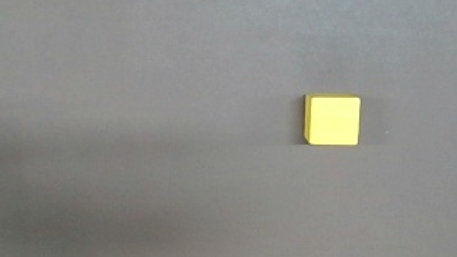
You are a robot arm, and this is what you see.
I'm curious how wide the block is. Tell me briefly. Probably around 2.2 inches.
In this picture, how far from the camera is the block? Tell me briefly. Looks like 22.7 inches.
